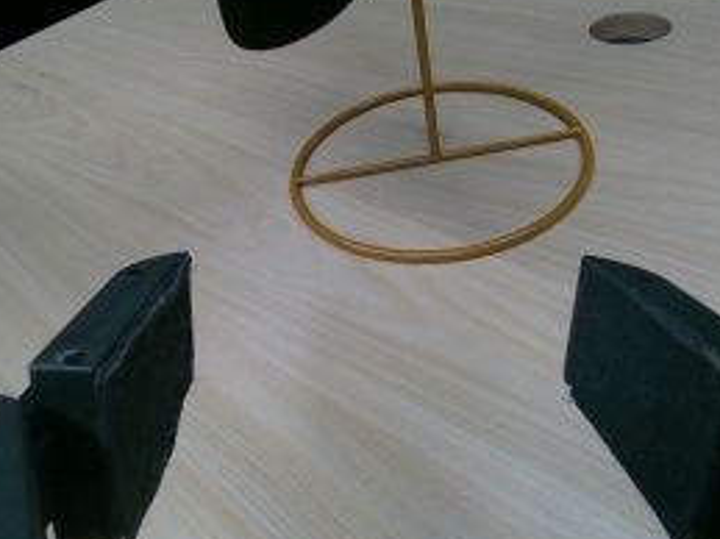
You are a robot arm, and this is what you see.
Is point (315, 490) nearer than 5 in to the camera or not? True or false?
False.
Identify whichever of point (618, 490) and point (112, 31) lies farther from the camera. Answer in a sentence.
Comparing point (618, 490) with point (112, 31), the object at greater depth is point (112, 31).
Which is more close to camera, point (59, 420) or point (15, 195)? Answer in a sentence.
The nearer to the camera, of point (59, 420) and point (15, 195), is point (59, 420).
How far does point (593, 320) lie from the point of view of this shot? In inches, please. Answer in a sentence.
The camera's distance to point (593, 320) comes out to 3.8 in.
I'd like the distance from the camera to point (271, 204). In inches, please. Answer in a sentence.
The picture puts point (271, 204) at a depth of 12.9 in.
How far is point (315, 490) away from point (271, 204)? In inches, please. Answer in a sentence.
Measured point to point, point (315, 490) and point (271, 204) are 6.6 in apart.
